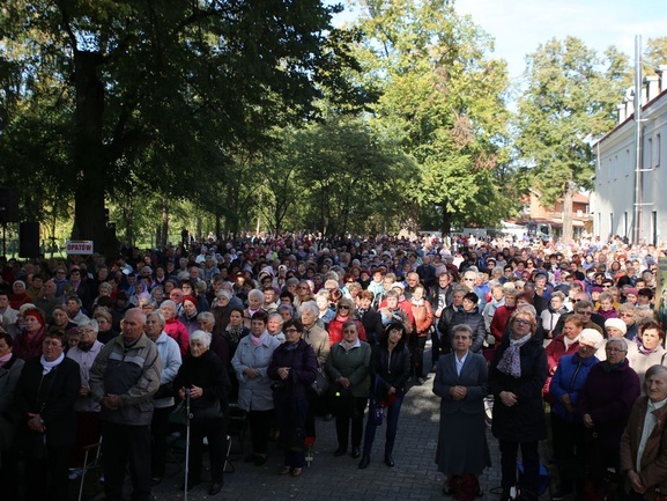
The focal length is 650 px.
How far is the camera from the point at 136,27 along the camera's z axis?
15.0 metres

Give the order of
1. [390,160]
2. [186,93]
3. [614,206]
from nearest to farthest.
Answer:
[186,93], [390,160], [614,206]

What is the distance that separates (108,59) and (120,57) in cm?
118

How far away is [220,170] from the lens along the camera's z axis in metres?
20.9

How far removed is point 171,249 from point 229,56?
10.6 metres

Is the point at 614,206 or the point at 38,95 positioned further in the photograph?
the point at 614,206

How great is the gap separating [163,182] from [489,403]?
12899mm

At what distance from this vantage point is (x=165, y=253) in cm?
2267

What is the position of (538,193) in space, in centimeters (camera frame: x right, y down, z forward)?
(1600, -444, 5107)

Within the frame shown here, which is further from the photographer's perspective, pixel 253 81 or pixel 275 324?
pixel 253 81

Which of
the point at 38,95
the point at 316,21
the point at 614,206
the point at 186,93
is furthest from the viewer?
the point at 614,206

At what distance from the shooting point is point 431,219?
50.8 meters

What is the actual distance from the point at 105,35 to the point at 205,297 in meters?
8.76

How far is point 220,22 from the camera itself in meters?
15.2

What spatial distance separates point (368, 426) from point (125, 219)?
28.8 m

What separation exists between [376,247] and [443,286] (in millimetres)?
16303

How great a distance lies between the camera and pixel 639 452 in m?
5.17

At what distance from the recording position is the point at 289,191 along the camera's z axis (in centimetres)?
3640

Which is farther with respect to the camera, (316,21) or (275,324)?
(316,21)

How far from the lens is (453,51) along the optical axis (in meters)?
42.5

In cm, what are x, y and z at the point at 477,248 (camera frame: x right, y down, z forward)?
(622, -10, 2810)

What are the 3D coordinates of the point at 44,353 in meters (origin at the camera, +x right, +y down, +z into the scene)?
(-2.64, 0.94, 5.93)

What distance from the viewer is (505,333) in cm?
629
